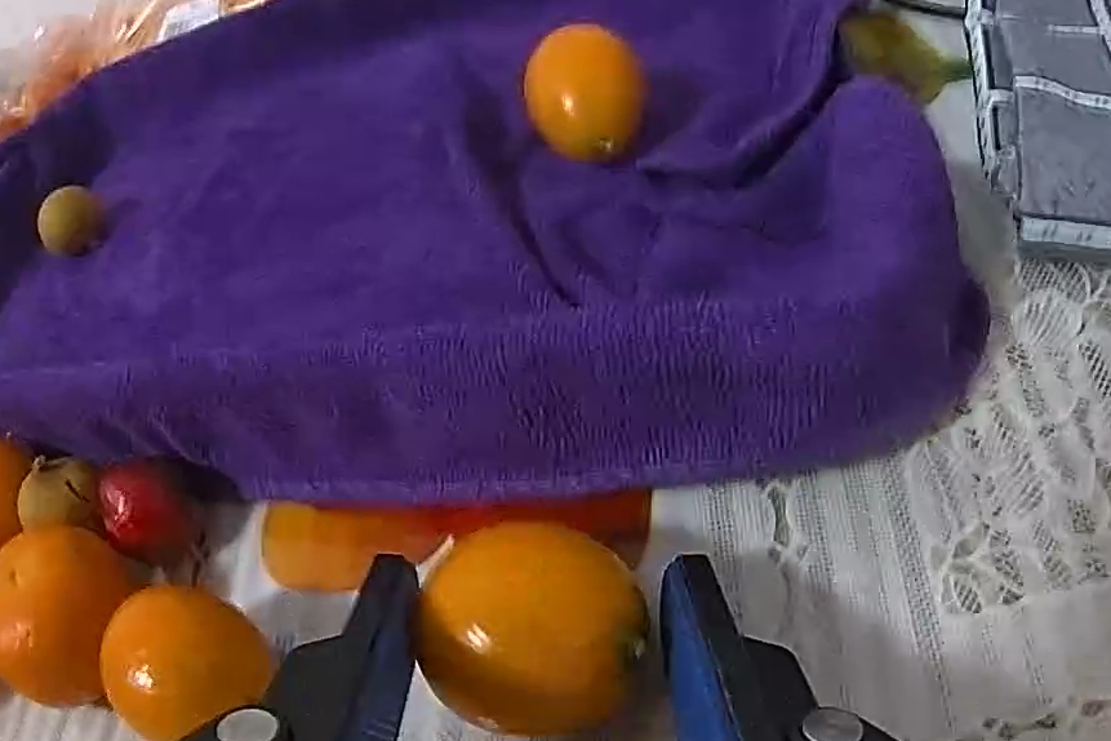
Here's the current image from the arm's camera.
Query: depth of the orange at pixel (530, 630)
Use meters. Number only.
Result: 0.102
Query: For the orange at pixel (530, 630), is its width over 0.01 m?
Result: yes
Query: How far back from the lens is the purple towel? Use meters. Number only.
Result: 0.200
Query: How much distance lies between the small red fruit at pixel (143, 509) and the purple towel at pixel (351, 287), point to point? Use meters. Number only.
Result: 0.078
